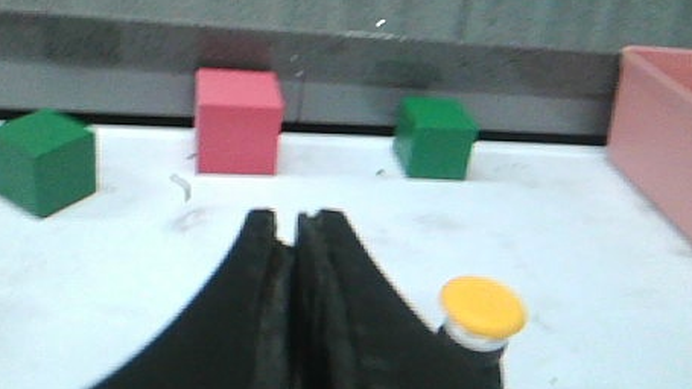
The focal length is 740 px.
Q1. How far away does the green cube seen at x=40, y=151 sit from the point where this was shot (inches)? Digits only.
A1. 17.9

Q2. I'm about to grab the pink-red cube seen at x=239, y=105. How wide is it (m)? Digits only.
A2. 0.060

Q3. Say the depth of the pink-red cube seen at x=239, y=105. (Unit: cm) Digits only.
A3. 52.1

